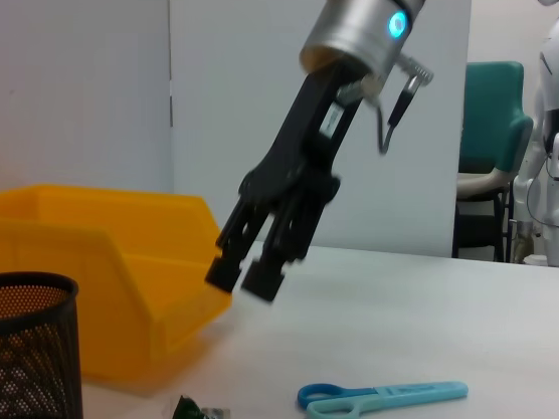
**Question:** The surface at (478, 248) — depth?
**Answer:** 226.0 centimeters

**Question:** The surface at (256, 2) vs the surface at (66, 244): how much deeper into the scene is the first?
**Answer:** 39.6 centimeters

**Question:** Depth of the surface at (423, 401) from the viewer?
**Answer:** 42.5 centimeters

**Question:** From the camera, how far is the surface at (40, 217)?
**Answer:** 58.2 centimeters

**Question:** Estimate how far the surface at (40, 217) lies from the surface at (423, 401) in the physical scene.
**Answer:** 38.3 centimeters

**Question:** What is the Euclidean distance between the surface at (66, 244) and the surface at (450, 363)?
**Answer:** 30.5 centimeters

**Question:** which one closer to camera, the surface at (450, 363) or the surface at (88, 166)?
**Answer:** The surface at (450, 363)

